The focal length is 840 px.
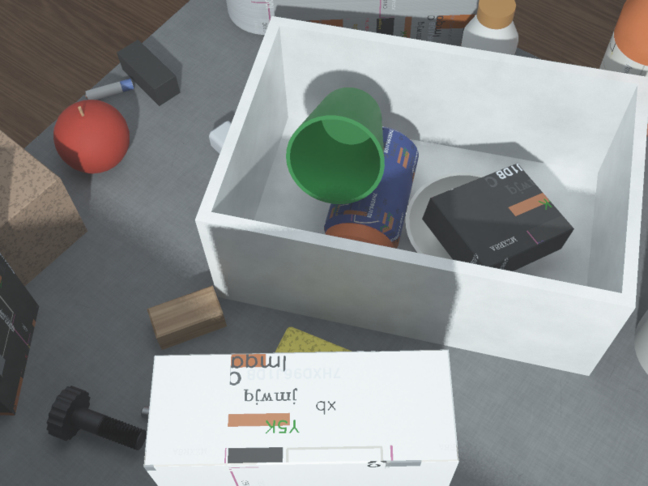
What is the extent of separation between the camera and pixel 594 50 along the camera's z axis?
1.797 metres

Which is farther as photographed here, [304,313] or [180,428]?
[304,313]

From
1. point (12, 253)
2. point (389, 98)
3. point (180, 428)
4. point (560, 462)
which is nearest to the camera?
point (180, 428)

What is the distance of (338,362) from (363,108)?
256 mm

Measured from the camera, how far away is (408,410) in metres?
0.411

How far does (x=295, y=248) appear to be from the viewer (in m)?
0.584

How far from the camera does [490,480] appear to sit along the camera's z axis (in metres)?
0.607

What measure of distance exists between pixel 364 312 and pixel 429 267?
0.100 meters

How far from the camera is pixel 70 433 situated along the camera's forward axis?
62.0cm

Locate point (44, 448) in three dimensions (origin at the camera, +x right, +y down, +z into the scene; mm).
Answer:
(-209, 154, 627)

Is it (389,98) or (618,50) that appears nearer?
(618,50)

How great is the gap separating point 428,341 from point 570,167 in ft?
0.696

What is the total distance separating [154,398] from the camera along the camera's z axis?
417mm

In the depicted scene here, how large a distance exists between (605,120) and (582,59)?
119.0 cm

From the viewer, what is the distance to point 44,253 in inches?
27.22

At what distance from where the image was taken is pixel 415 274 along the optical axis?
57.5 cm

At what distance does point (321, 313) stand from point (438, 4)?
28.6 centimetres

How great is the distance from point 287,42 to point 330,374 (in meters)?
0.356

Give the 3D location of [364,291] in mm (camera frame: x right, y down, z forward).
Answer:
(30, 35, 614)

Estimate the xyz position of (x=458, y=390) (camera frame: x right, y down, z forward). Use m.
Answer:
(0.103, 0.113, 0.642)

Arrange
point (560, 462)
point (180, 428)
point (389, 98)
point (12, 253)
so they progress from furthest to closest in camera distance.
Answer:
point (389, 98) → point (12, 253) → point (560, 462) → point (180, 428)

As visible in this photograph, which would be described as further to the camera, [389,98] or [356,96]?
[389,98]

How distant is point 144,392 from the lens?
0.647m
